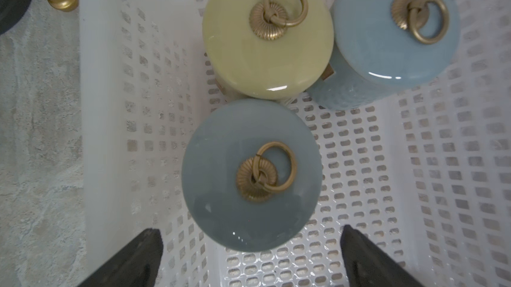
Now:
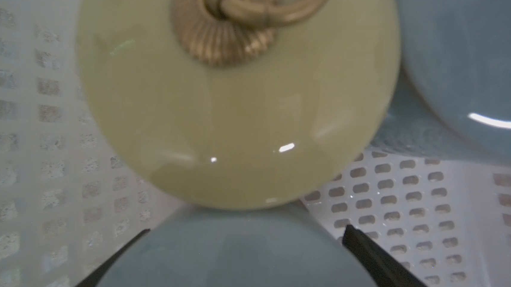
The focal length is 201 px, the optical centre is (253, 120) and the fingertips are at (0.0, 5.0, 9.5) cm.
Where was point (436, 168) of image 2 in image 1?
[372, 113]
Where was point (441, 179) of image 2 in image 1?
[375, 120]
